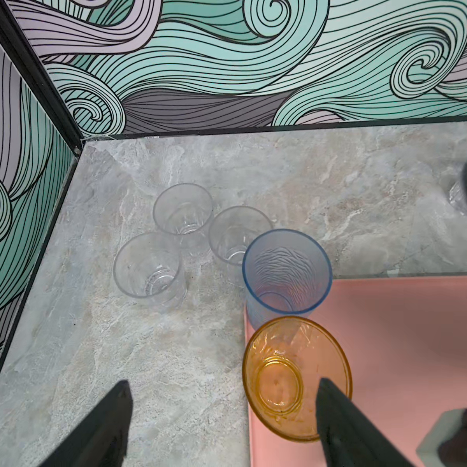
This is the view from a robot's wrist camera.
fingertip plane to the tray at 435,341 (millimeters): 181
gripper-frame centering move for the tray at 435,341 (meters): 0.272 right, 0.175 down
